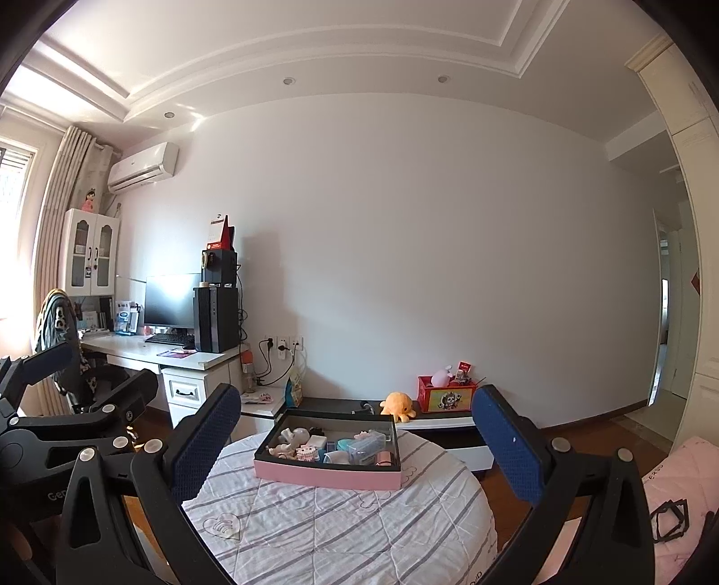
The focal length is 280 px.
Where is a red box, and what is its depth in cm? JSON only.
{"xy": [450, 398], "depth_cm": 144.9}
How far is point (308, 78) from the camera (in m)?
1.410
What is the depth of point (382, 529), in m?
0.326
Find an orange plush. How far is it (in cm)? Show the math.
Pixel: (398, 405)
Endpoints: (386, 396), (409, 419)
Size in the image = √((409 - 386)² + (419 - 396)²) = 33 px
Real size ≈ 17.2 cm
Depth = focal length × real size / size in the image = 280 × 17.2 / 33 = 145.9 cm
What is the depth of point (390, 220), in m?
1.661
